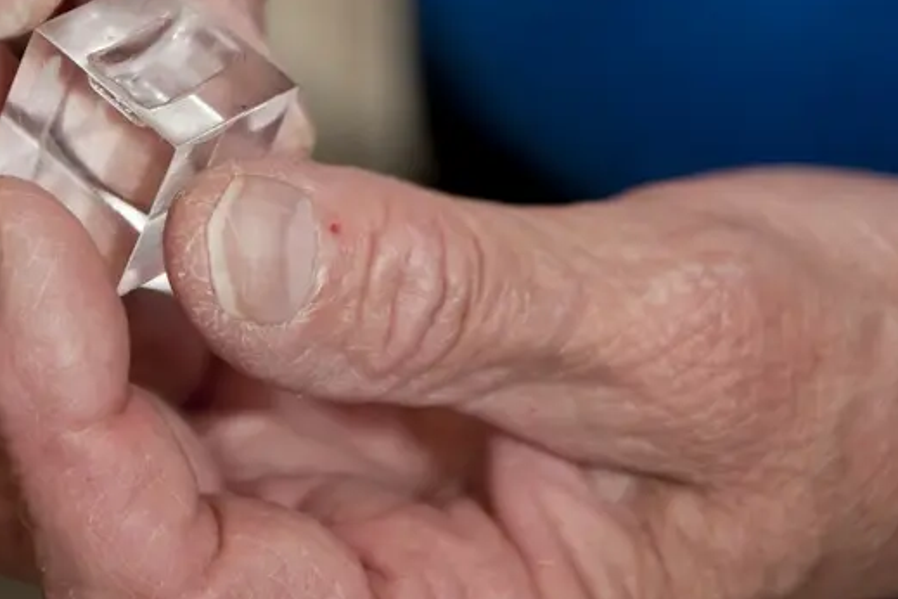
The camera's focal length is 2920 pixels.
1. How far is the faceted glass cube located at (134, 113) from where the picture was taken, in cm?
30.0 cm
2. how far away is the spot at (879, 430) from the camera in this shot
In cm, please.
32.8 cm
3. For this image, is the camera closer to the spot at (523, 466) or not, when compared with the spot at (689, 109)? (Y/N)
Y
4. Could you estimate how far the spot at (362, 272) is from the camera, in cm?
29.1 cm
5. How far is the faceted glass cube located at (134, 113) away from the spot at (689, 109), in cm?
13.6 cm
